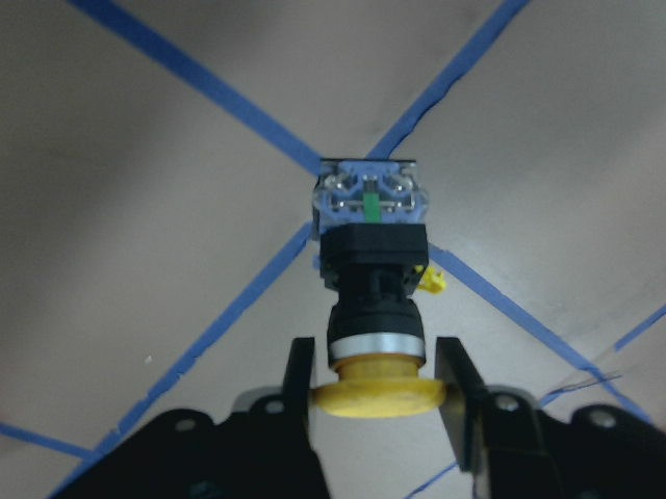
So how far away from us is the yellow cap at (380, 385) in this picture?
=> About 13 centimeters
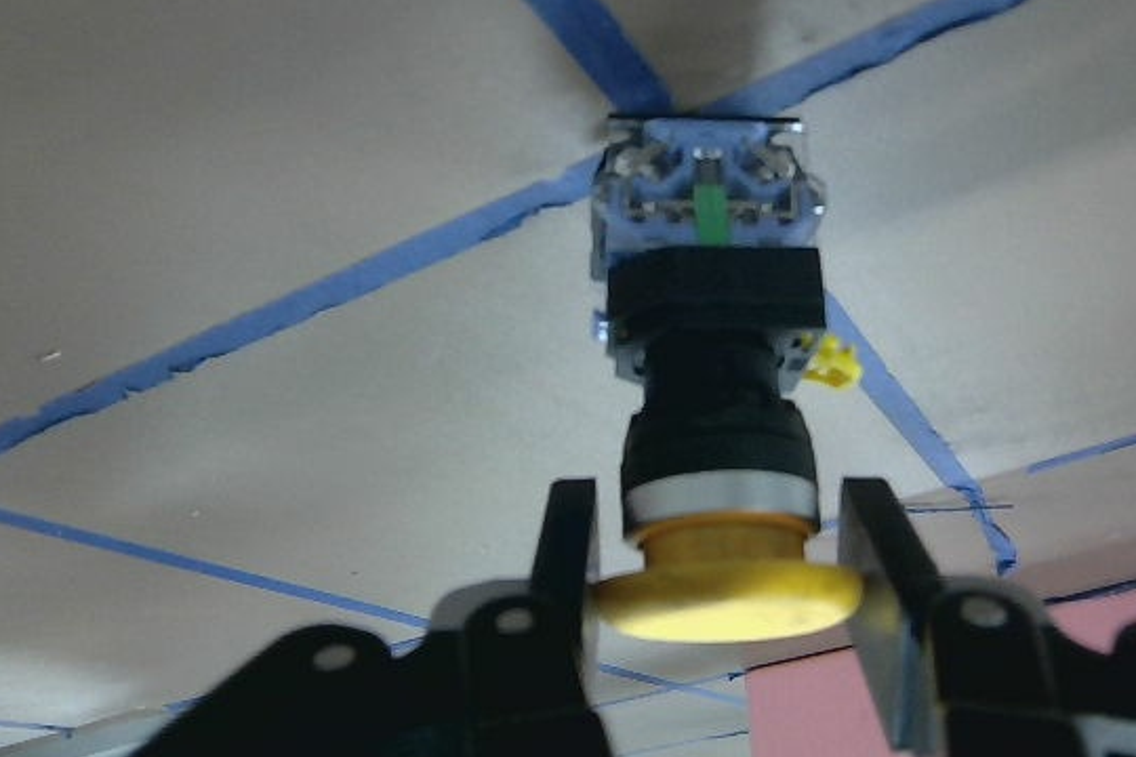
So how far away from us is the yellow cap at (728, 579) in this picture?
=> About 13 centimeters
